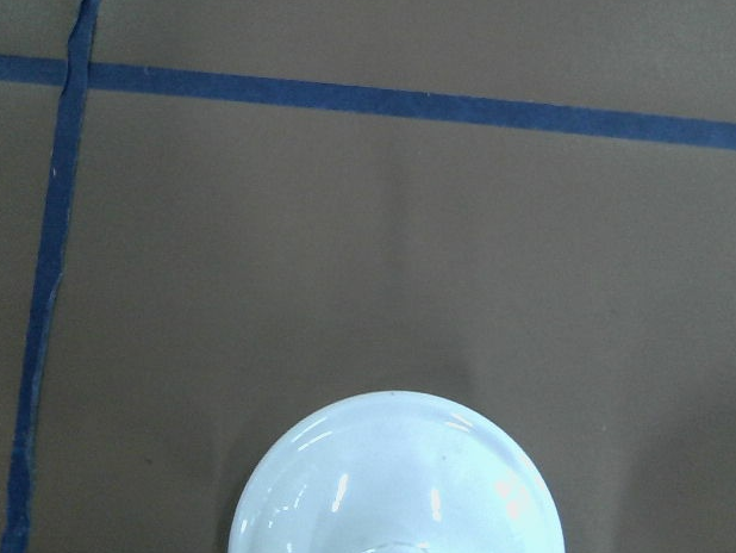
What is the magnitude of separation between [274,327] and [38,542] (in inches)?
4.41

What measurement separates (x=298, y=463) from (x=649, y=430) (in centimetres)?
12.1

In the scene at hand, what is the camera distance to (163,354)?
195 millimetres

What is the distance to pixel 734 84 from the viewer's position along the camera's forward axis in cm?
19.6

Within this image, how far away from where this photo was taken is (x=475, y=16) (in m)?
0.20

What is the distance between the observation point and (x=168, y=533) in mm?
192

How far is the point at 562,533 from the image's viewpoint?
0.616 ft

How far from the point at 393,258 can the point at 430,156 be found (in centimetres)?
3.8

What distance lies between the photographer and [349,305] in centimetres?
19.4

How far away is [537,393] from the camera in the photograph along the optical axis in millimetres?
191

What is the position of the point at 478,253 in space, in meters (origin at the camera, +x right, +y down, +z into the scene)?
(0.039, -0.008, 0.194)

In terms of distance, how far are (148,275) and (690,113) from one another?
20.1cm

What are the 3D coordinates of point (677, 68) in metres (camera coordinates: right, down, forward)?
(0.110, -0.074, 0.196)

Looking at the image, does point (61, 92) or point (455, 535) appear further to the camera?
point (61, 92)

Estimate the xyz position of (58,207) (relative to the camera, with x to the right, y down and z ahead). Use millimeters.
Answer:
(-111, -25, 199)

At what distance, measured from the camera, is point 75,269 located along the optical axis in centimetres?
19.8

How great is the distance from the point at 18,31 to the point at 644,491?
0.28 metres

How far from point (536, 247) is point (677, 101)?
0.238ft

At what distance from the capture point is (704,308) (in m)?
0.19
